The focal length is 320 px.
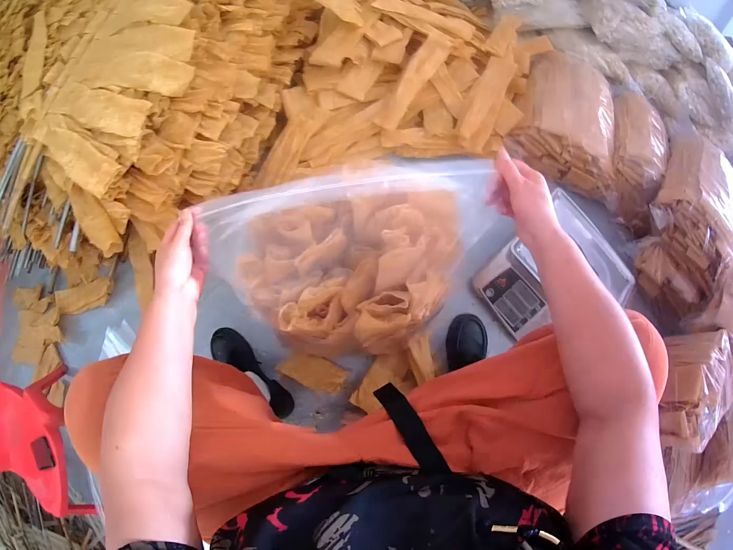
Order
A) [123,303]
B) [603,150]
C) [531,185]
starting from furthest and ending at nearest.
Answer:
[123,303] > [603,150] > [531,185]

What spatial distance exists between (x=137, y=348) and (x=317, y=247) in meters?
0.25

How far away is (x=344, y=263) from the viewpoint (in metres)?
0.45

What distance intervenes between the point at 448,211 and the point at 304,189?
0.18 metres

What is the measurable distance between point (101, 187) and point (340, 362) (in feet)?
2.15

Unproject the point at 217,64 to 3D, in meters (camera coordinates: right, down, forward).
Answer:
(-0.321, -0.452, 0.533)

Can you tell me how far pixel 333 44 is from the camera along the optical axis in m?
0.72

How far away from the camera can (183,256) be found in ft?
1.13

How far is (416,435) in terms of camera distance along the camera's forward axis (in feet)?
1.19

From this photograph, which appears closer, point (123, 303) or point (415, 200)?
point (415, 200)

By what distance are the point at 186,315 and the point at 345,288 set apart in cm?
19.6

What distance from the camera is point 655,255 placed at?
2.116ft

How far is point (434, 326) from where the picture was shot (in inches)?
29.61

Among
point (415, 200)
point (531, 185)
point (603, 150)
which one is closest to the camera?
point (531, 185)

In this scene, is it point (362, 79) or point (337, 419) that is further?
point (362, 79)

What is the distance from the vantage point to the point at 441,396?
397mm

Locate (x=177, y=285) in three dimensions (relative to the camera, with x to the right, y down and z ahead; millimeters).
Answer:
(-212, 13, 320)

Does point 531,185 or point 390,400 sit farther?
point 390,400

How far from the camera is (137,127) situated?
45.5 cm

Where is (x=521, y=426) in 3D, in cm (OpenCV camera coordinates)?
(17.5, 17.2, 30.7)

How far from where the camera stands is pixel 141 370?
9.94 inches

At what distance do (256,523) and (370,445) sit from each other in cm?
17.9

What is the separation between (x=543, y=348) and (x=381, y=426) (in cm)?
22.9
